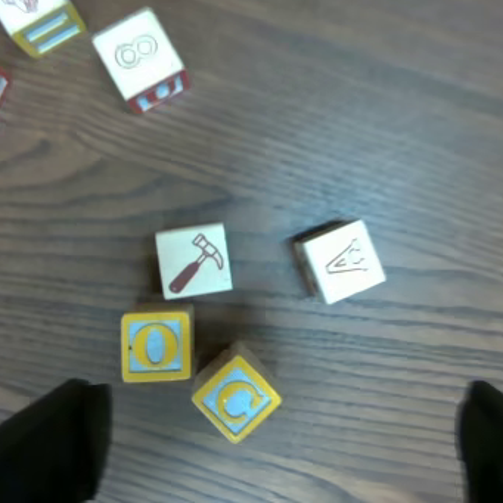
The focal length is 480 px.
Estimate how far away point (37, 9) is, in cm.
20.5
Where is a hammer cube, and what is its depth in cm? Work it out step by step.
Pixel: (192, 247)
Opposite edges: (188, 227), (198, 294)
Span in pixels = sqrt((198 - 188)^2 + (294 - 227)^2) = 68 px
Real span: about 3.0 cm
Depth = focal length * real span / span in pixels = 480 * 3.0 / 68 = 21.2 cm
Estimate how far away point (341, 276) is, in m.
0.215
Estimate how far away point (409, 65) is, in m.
0.248
